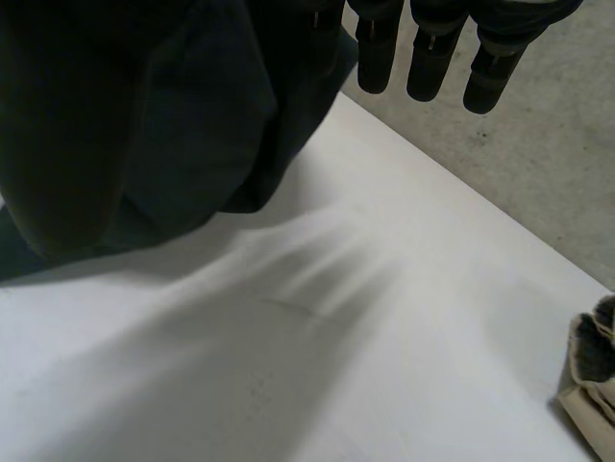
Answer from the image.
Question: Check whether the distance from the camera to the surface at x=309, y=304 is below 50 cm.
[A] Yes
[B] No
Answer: A

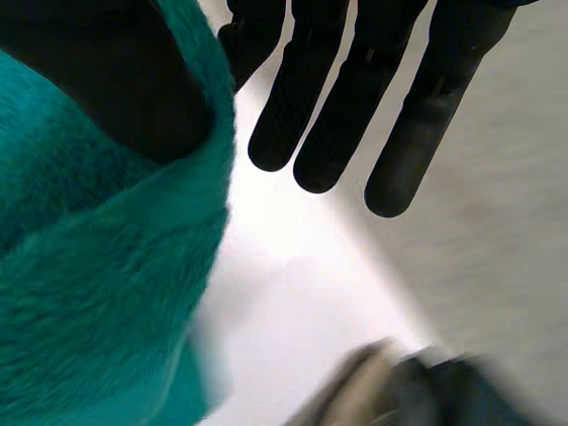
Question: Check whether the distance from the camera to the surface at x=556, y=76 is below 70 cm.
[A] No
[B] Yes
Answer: B

